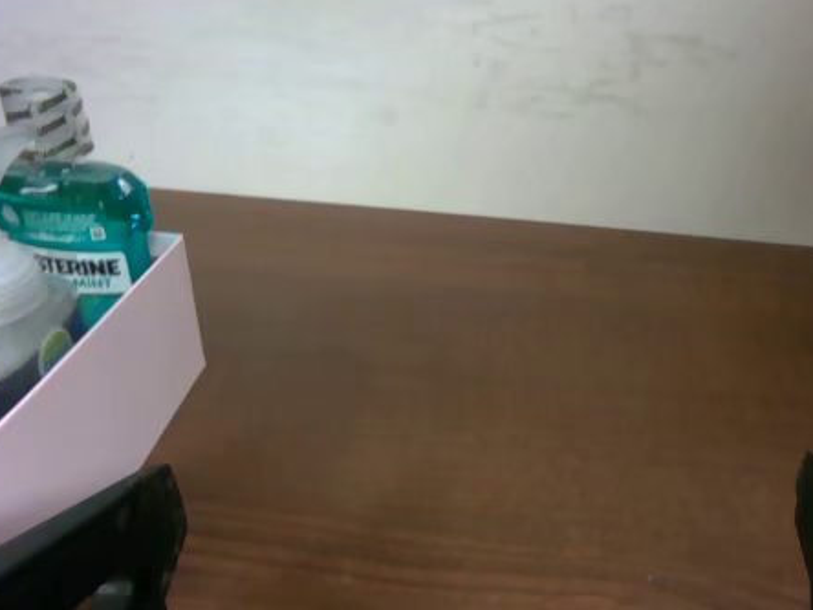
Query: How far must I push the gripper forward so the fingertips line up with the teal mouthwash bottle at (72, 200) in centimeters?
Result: The teal mouthwash bottle at (72, 200): 20.4 centimeters.
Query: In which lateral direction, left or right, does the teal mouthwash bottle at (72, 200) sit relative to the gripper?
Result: The answer is left.
